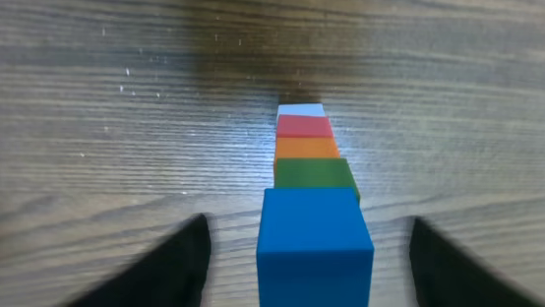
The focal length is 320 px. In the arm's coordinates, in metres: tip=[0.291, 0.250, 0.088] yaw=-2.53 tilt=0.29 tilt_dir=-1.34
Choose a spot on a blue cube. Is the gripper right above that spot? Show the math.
Blue cube: pixel (314, 247)
Spot straight below the gripper: (310, 228)
Error right in the picture ≈ 0.000 m
Error up in the picture ≈ 0.009 m (measured parallel to the ground, though from here the point appears below the landing spot)
Picture right, in the arm's axes = (cos(yaw), sin(yaw)) = (cos(-2.53), sin(-2.53)) = (-0.819, -0.574)
Picture up, in the arm's axes = (-sin(yaw), cos(yaw)) = (0.574, -0.819)
Move = error right · picture right + error up · picture up = 0.000 · (-0.819, -0.574) + 0.009 · (0.574, -0.819) = (0.005, -0.007) m
Target = tip + move = (0.291, 0.250) + (0.005, -0.007) = (0.296, 0.243) m
Distance to move = √(0.005² + (-0.007)²) = 0.009 m
Lined up (within 0.02 m)? 0.009 < 0.02, so yes
